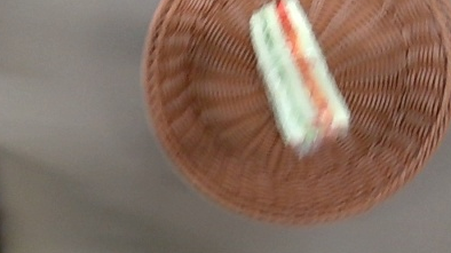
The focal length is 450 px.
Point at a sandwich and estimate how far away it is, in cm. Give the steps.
Pixel: (299, 74)
Endpoints: (265, 88), (325, 61)
Size in pixels = √((325 - 265)² + (88 - 61)²) = 66 px
Actual size ≈ 5.6 cm
Distance = focal length · actual size / size in pixels = 450 · 5.6 / 66 = 38.2 cm
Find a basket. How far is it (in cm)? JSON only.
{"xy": [192, 147], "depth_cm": 46.9}
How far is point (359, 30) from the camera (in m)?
0.431
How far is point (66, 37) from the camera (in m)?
0.476
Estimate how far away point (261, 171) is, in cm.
49.1
